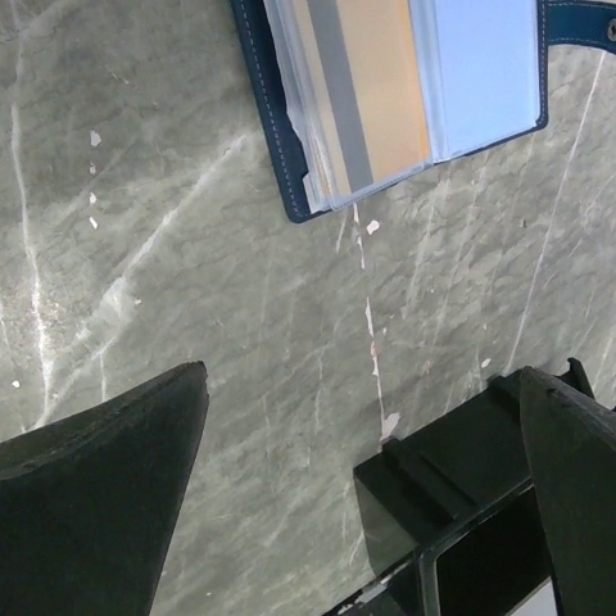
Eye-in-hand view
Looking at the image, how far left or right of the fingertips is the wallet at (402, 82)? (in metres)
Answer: 0.013 metres right
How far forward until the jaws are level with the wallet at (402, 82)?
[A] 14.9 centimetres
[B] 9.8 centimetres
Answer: A
